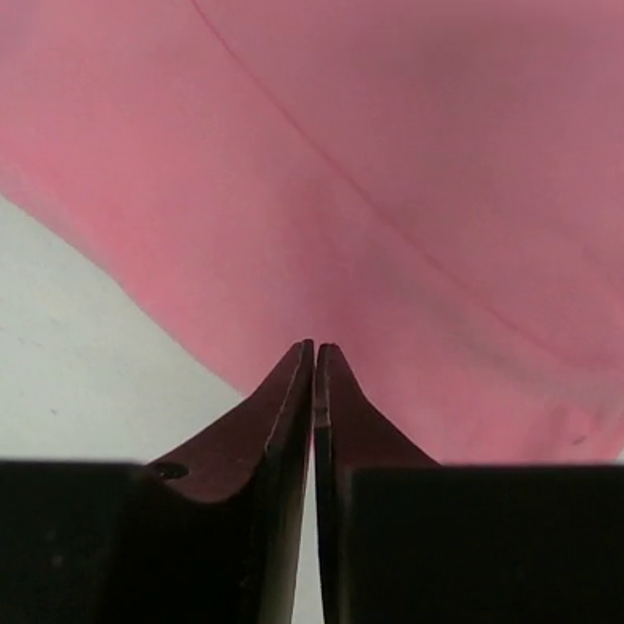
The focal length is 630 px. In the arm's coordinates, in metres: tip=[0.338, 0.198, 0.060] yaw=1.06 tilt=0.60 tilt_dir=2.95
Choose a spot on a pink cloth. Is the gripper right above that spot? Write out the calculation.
Pink cloth: at (516, 148)
Where the gripper would land: (352, 299)
Gap right in the picture ≈ 0.044 m
Gap up in the picture ≈ 0.046 m
Picture right, in the arm's axes = (cos(yaw), sin(yaw)) = (cos(1.06), sin(1.06)) = (0.489, 0.872)
Picture up, in the arm's axes = (-sin(yaw), cos(yaw)) = (-0.872, 0.489)
Move = gap right × picture right + gap up × picture up = 0.044 × (0.489, 0.872) + 0.046 × (-0.872, 0.489) = (-0.019, 0.061) m
Target = tip + move = (0.338, 0.198) + (-0.019, 0.061) = (0.319, 0.259) m
Distance to move = √((-0.019)² + 0.061²) = 0.064 m
Lined up (within 0.02 m)? 0.064 ≥ 0.02, so no
